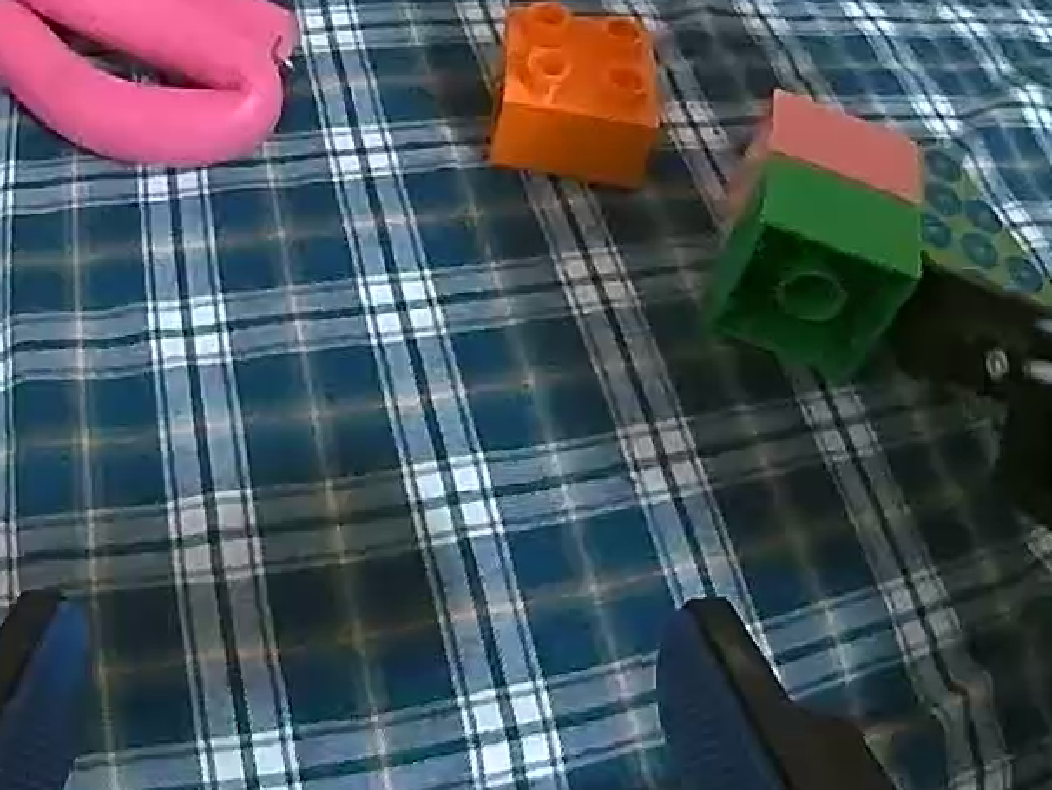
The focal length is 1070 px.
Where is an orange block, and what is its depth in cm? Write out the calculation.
Pixel: (575, 91)
Edge pixels: (500, 83), (660, 106)
Span in pixels = sqrt((660 - 500)^2 + (106 - 83)^2) = 162 px
Real span: about 3.2 cm
Depth = focal length * real span / span in pixels = 1070 * 3.2 / 162 = 21.1 cm
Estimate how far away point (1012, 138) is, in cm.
23.9
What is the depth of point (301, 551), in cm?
16.0
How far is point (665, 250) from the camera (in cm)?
20.4
